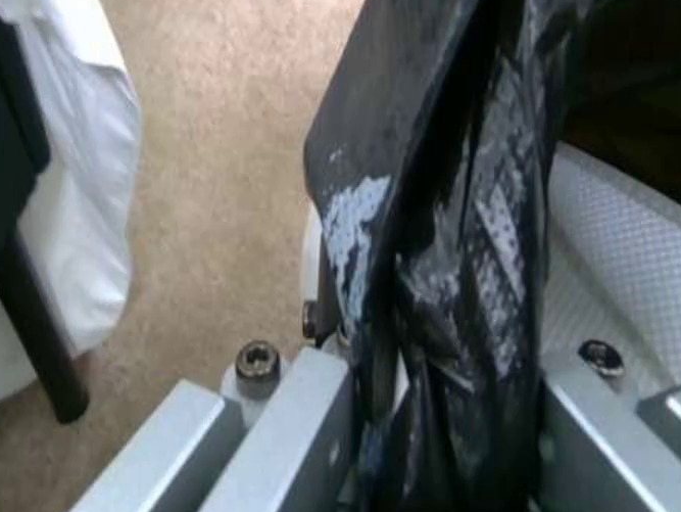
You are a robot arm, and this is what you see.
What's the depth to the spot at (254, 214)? 21.3 in.
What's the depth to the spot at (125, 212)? 11.7 in.
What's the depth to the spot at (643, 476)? 2.7 in.
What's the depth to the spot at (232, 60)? 25.8 in.
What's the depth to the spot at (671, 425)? 3.1 in.
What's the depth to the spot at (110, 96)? 9.3 in.
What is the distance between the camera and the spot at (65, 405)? 16.0 in.
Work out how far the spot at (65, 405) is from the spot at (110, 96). 9.8 in.
